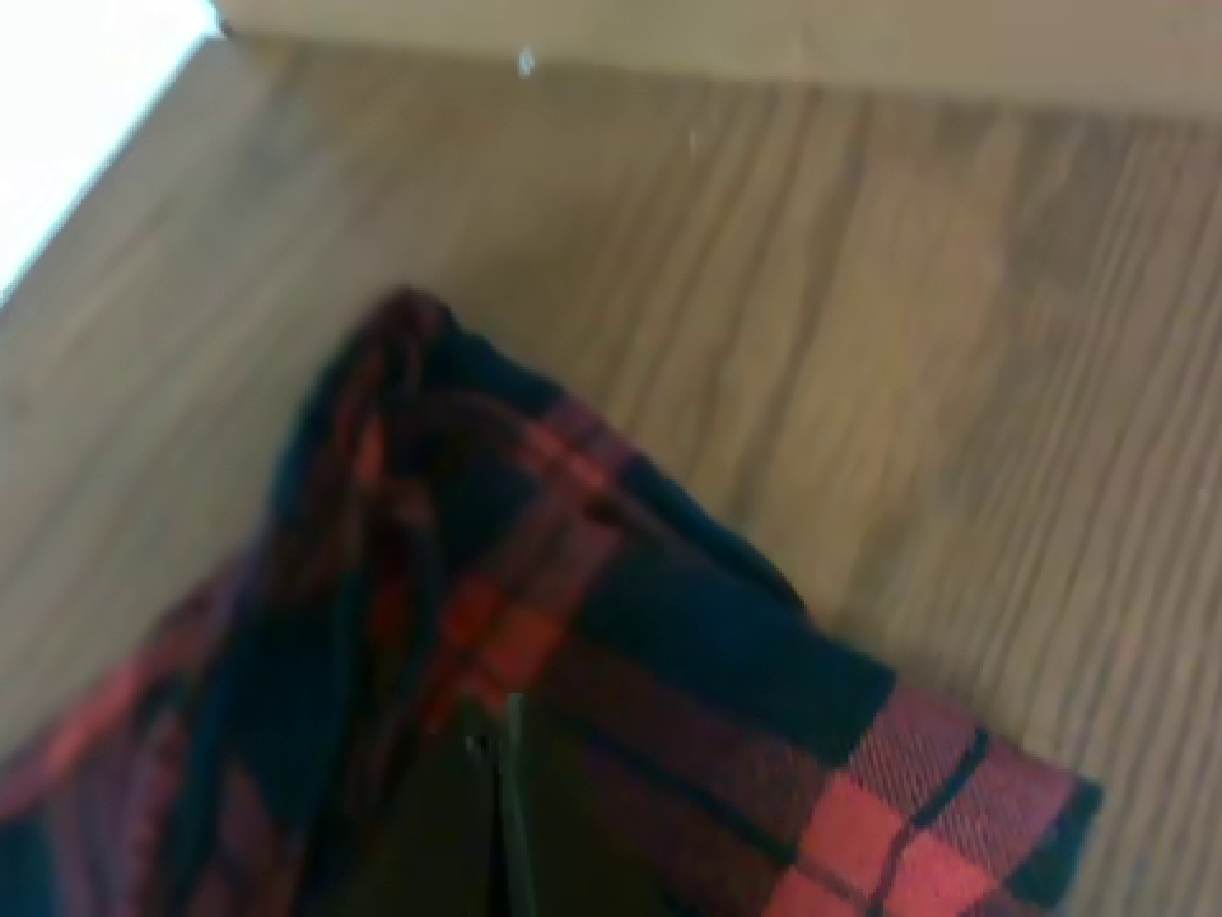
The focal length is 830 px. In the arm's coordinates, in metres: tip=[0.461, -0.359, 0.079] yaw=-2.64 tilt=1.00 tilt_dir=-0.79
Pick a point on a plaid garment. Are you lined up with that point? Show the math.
Plaid garment: pixel (482, 561)
Going straight down, the gripper lands at: (614, 806)
Gap right in the picture ≈ -0.023 m
Gap up in the picture ≈ 0.046 m
Picture right, in the arm's axes = (cos(yaw), sin(yaw)) = (cos(-2.64), sin(-2.64)) = (-0.877, -0.481)
Picture up, in the arm's axes = (-sin(yaw), cos(yaw)) = (0.481, -0.877)
Move = gap right × picture right + gap up × picture up = -0.023 × (-0.877, -0.481) + 0.046 × (0.481, -0.877) = (0.042, -0.029) m
New position = tip + move = (0.461, -0.359) + (0.042, -0.029) = (0.503, -0.388) m
Distance to move = √(0.042² + (-0.029)²) = 0.051 m
Lined up (within 0.02 m)? 0.051 ≥ 0.02, so no
